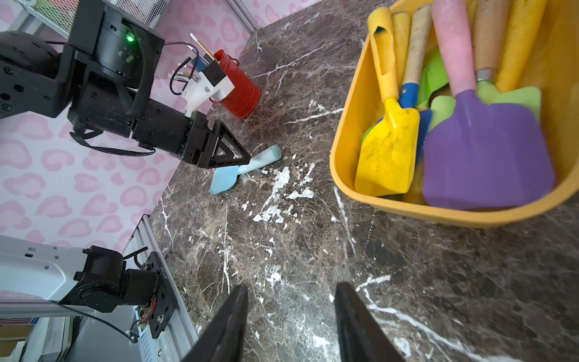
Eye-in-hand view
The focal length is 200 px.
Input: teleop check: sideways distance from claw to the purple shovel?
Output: In the left-right direction, the purple shovel is displaced from the claw by 152mm right.
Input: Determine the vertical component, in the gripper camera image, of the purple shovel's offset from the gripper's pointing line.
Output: Viewed through the wrist-mounted camera, the purple shovel is displaced vertically from the gripper's boresight by 32mm up.
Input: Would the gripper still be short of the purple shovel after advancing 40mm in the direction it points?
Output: yes
